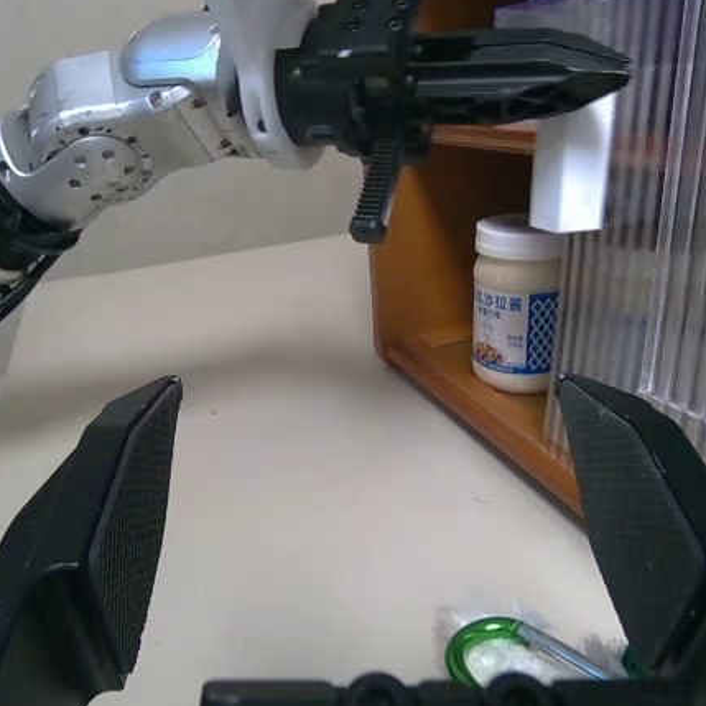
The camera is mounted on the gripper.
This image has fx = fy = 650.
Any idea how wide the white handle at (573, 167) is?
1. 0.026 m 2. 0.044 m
1
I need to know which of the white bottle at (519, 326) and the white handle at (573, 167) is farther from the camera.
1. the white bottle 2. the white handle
1
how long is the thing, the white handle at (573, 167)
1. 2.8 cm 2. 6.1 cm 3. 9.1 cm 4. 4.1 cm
4
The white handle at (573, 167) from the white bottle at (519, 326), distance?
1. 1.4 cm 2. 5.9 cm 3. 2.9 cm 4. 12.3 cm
4
